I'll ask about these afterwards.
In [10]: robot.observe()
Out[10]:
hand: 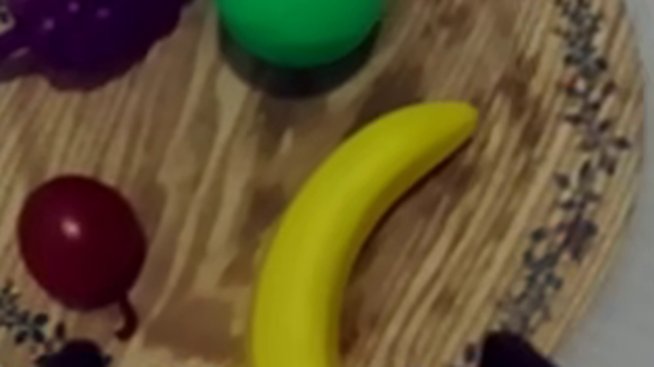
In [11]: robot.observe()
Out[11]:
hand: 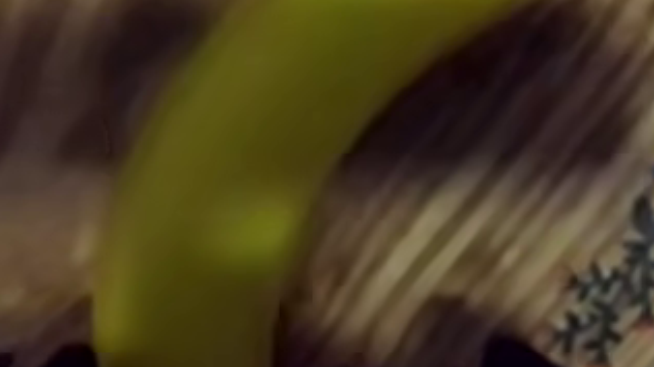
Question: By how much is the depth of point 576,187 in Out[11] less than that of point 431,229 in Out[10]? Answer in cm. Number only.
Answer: 16.4

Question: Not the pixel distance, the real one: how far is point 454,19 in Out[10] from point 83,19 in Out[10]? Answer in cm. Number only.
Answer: 16.5

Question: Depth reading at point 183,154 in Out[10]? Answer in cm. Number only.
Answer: 35.8

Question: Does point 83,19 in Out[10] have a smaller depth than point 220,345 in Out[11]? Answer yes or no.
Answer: No.

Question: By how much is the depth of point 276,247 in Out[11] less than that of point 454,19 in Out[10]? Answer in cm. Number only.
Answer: 21.0

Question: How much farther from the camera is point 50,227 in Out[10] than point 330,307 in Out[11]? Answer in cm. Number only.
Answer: 12.5

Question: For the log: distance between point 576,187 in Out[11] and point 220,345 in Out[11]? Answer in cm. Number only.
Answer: 8.4

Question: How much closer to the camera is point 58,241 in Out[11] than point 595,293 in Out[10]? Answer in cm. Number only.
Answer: 13.5

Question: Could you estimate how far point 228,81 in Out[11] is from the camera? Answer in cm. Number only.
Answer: 13.8

